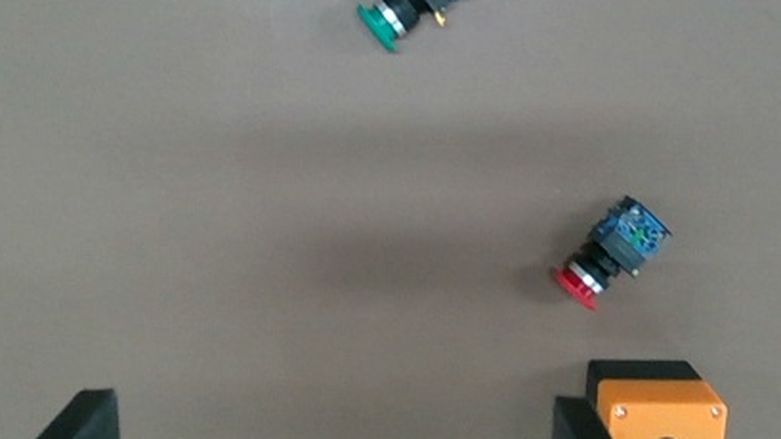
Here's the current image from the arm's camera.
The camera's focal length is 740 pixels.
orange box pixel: (659, 422)
